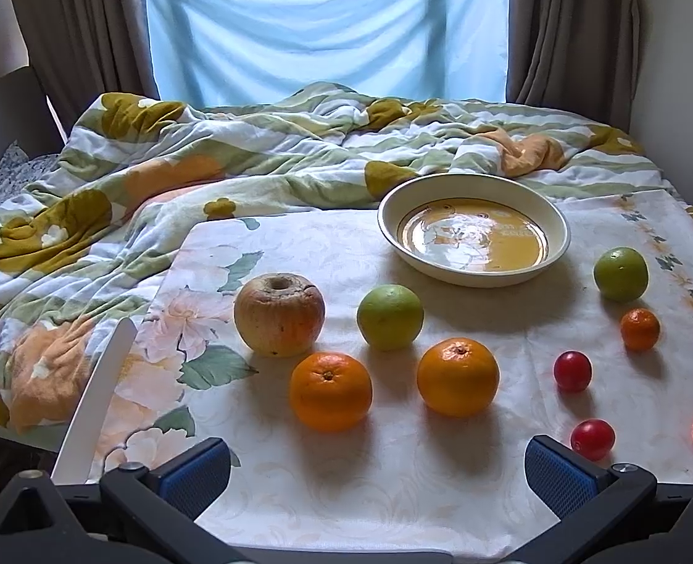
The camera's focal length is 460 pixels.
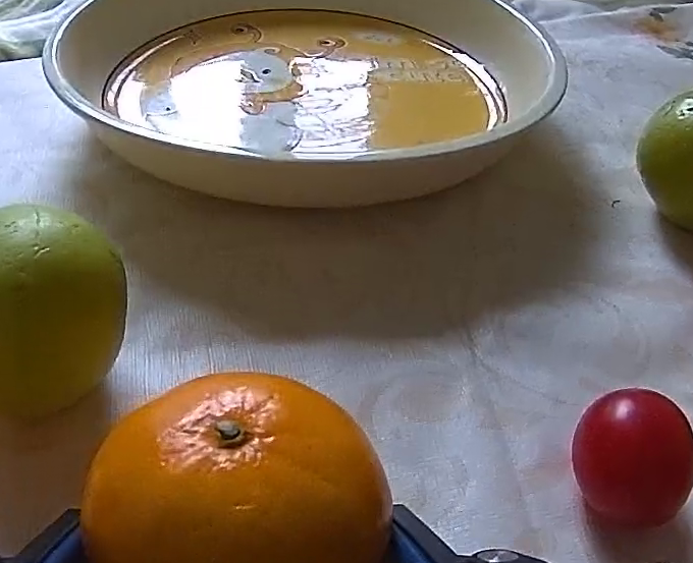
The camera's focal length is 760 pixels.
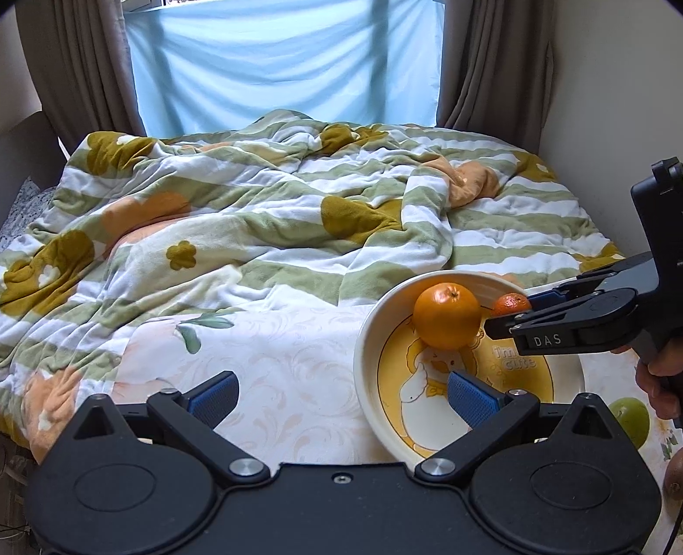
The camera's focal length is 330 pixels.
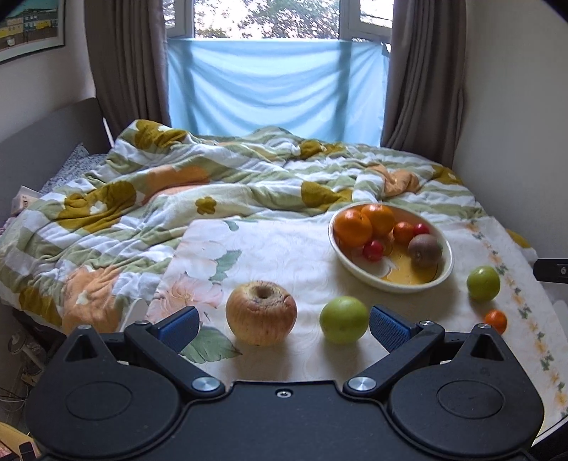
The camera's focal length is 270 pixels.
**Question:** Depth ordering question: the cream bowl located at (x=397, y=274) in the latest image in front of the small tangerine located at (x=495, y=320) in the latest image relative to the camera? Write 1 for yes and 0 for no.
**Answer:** 0

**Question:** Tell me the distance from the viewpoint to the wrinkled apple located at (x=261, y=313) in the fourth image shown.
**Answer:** 23.4 cm

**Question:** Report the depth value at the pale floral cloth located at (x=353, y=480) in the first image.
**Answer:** 27.9 cm

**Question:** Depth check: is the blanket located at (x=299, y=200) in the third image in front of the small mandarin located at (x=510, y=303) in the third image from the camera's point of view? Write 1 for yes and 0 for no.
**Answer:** 0

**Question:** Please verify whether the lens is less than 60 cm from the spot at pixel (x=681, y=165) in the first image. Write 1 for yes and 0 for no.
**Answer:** 0

